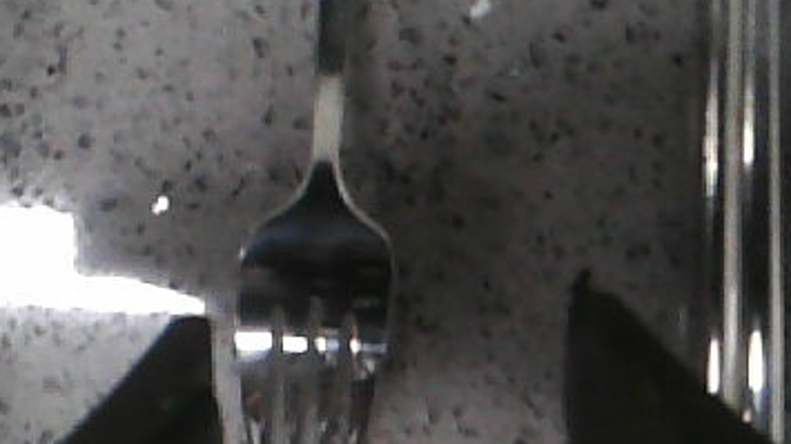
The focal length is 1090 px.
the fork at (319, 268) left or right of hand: left
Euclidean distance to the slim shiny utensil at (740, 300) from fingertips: 9 centimetres
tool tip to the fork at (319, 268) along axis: 5 centimetres
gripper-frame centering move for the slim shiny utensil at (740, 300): 6 centimetres right; 3 centimetres down
